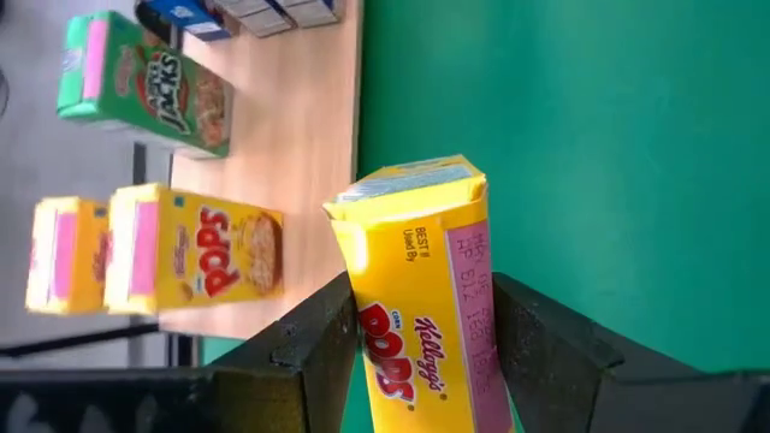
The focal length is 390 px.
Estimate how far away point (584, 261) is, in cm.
30.3
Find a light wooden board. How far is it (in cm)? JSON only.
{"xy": [286, 167], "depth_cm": 34.4}
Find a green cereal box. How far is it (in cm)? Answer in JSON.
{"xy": [135, 88], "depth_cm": 27.9}
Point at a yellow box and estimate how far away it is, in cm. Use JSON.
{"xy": [196, 257], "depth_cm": 24.9}
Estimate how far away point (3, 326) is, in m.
1.779
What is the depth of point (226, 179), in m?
0.363
